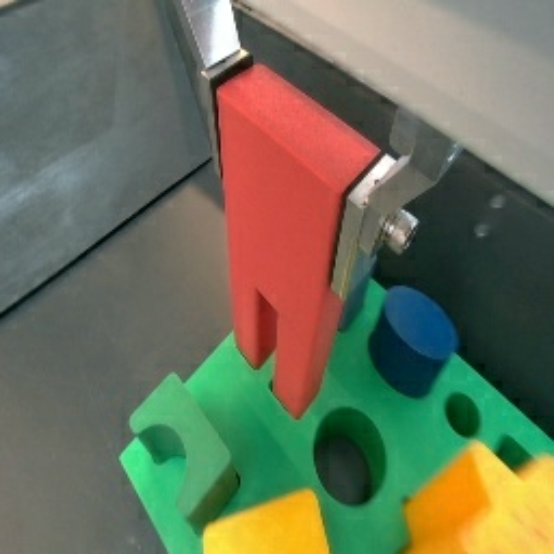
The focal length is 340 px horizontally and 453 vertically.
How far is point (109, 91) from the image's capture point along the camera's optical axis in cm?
40.3

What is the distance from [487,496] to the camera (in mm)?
138

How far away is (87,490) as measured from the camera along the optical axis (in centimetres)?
27.9

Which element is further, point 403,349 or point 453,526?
point 403,349

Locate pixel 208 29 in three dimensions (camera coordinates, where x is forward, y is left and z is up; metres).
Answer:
(0.130, 0.024, 0.072)

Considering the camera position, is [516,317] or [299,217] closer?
[299,217]

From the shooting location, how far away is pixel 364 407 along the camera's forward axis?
0.843 ft

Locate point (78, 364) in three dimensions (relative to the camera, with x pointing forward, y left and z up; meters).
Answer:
(0.330, 0.189, -0.065)

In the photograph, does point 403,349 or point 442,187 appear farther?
point 442,187

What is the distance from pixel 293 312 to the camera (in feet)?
0.551

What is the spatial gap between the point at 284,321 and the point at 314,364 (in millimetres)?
28

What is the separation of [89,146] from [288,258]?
1.135 feet

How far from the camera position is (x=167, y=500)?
0.753ft

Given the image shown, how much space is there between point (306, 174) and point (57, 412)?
0.308 metres

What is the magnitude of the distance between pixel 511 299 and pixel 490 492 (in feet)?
0.526

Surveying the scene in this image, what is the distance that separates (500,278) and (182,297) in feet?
0.961

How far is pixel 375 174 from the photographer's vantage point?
0.114 meters

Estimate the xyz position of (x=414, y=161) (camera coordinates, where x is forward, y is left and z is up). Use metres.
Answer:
(0.096, -0.041, 0.025)

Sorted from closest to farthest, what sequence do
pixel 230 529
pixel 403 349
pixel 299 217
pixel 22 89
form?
pixel 299 217 < pixel 230 529 < pixel 403 349 < pixel 22 89

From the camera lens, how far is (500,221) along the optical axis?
0.244 metres

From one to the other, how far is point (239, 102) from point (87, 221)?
0.330 metres

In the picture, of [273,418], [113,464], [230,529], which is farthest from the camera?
[113,464]

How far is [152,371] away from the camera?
0.327 metres
